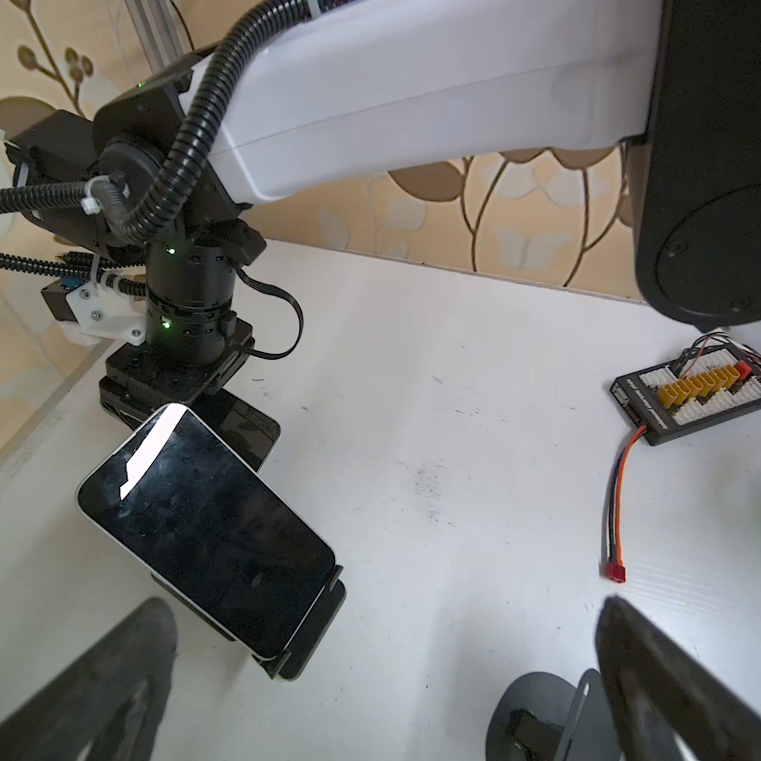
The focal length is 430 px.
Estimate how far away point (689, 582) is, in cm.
32.3
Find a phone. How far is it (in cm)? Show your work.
Position in the image: (174, 495)
Endpoints: (120, 446), (306, 616)
Span in the image = sqrt((306 - 120)**2 + (616 - 446)**2) = 252 px
Real span ~ 14.5 cm
Distance = focal length * real span / span in the image = 430 * 14.5 / 252 = 24.7 cm
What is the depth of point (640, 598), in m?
0.32
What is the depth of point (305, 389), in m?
0.45
